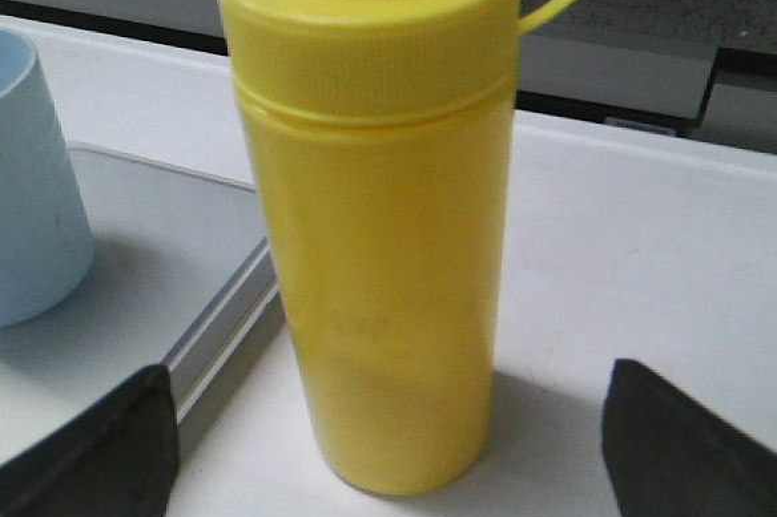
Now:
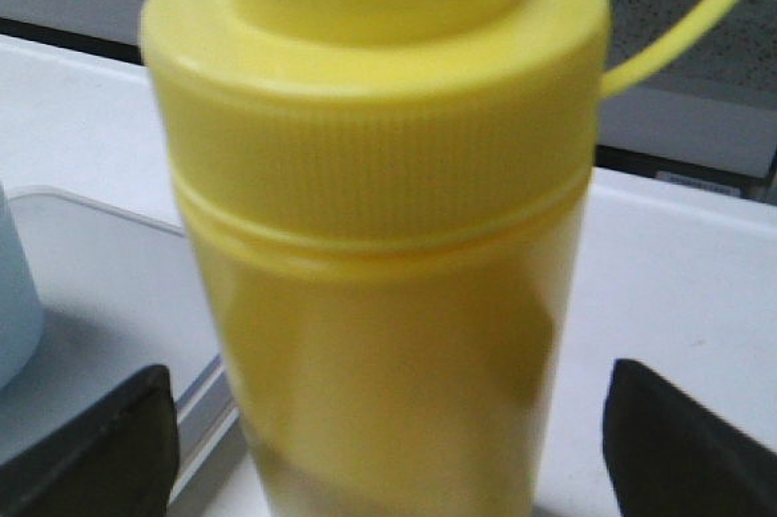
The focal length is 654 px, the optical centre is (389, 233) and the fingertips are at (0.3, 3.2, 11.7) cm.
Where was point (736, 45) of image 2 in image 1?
[663, 4]
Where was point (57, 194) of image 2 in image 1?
[99, 151]
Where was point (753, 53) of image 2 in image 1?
[678, 10]
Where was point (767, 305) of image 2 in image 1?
[692, 220]
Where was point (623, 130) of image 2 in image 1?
[574, 82]
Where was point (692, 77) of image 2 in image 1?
[629, 33]
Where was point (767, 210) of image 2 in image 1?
[696, 145]
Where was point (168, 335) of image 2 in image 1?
[200, 253]
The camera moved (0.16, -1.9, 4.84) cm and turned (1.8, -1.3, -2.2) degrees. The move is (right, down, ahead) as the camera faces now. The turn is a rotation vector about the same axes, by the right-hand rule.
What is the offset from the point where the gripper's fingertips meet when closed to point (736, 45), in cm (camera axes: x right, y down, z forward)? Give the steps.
In image 1: (663, 4)
Lens distortion: small
With the camera's turn undone = (663, 4) rotated by (-1.8, 1.3, 2.2) degrees = (686, 36)
Disparity in x = 686 - 736 = -50 px
Pixels from centre = 686 - 389 = 297 px
Depth = (focal length × move right - pixels from centre × move ahead) / disparity = (654 × 0.16 - 297 × 4.84) / (-50) = (104.64 - 1437.48) / (-50) = -1332.84 / (-50) = 26.7 cm
Right of the camera ≈ 13.9 cm
Down from the camera ≈ -7.6 cm
Offset = (right, down, depth) - fingertips = (13.9, -7.6, 26.7) - (0.3, 3.2, 11.7) = (13.6, -10.8, 15.0) cm
Would the fingertips close on that exact spot? no
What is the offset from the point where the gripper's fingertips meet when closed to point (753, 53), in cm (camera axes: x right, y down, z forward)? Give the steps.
In image 1: (678, 10)
Lens distortion: small
With the camera's turn undone = (678, 10) rotated by (-1.8, 1.3, 2.2) degrees = (701, 42)
Disparity in x = 701 - 753 = -52 px
Pixels from centre = 701 - 389 = 312 px
Depth = (focal length × move right - pixels from centre × move ahead) / disparity = (654 × 0.16 - 312 × 4.84) / (-52) = (104.64 - 1510.08) / (-52) = -1405.44 / (-52) = 27.0 cm
Right of the camera ≈ 14.9 cm
Down from the camera ≈ -7.3 cm
Offset = (right, down, depth) - fingertips = (14.9, -7.3, 27.0) - (0.3, 3.2, 11.7) = (14.6, -10.5, 15.3) cm
Would the fingertips close on that exact spot? no
